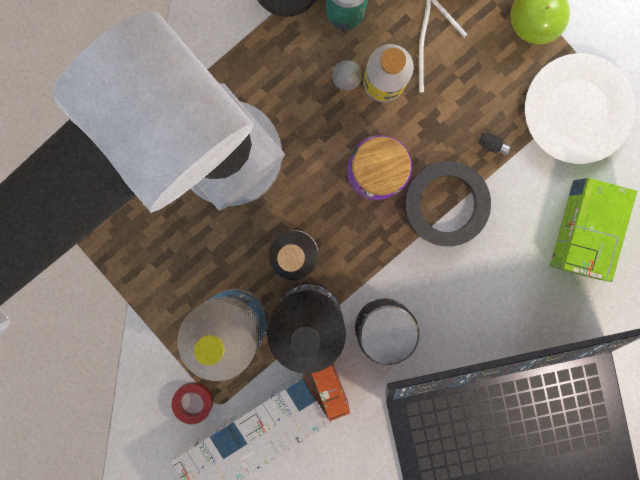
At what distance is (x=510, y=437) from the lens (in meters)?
1.262

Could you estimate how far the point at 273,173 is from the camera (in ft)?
4.046

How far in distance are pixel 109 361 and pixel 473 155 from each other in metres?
1.108

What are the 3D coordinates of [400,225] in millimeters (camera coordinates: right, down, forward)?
(110, -20, 1269)

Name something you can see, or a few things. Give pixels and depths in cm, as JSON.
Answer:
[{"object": "jar", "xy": [386, 331], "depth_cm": 117.4}, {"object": "plate", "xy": [580, 108], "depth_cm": 126.3}]

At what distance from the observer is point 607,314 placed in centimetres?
127.2

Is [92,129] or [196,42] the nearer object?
[92,129]

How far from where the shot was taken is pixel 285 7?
123.0cm

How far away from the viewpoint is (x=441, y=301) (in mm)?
1271

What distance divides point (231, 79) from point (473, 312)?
0.457 metres

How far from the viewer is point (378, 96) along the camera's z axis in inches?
48.14

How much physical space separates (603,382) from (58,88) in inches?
33.93

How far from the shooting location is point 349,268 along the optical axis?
4.167 ft

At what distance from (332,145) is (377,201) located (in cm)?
9.8

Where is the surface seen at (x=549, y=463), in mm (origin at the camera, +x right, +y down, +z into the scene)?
(311, 303, 1263)

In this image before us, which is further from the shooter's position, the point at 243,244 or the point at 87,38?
the point at 87,38

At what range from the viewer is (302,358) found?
3.268 feet

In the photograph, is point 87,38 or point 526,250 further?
point 87,38
